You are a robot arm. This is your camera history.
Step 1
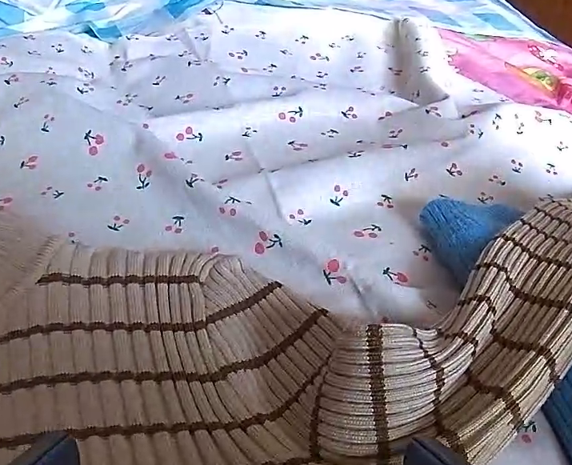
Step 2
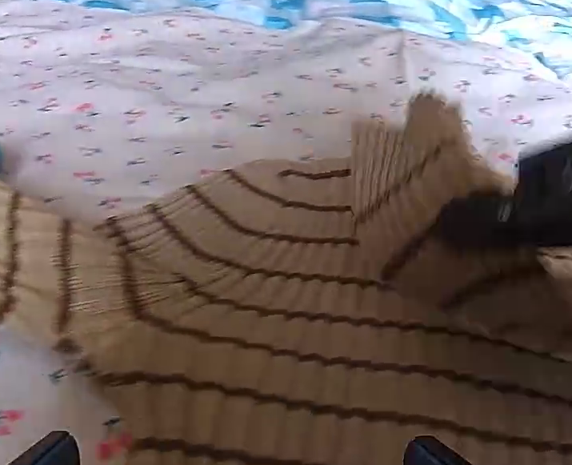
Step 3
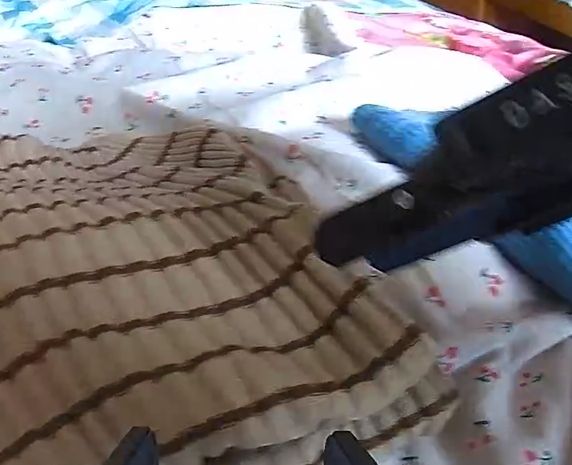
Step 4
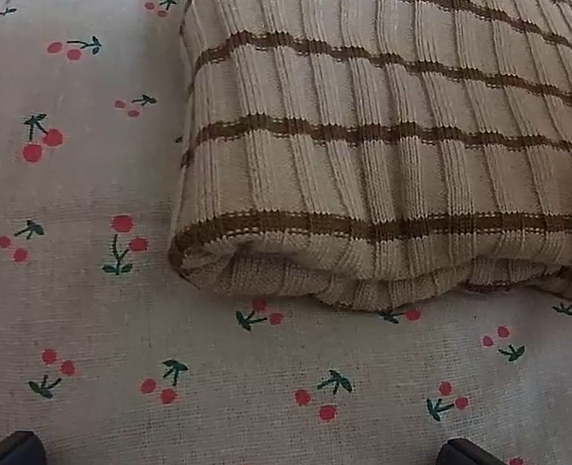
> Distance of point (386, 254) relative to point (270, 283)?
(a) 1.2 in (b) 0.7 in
a
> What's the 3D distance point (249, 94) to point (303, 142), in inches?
0.7 in
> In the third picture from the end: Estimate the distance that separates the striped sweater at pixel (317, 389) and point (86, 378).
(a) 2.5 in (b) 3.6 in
b
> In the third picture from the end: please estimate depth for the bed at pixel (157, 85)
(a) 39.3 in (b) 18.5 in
b
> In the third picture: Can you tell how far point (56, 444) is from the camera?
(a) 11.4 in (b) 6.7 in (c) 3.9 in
b
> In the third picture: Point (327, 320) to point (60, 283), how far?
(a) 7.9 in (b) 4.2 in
b
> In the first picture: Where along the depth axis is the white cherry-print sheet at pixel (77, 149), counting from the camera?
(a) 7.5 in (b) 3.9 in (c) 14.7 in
c
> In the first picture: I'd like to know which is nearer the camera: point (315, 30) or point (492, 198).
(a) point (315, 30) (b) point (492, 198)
b
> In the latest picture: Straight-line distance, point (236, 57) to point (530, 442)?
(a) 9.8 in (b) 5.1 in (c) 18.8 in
b
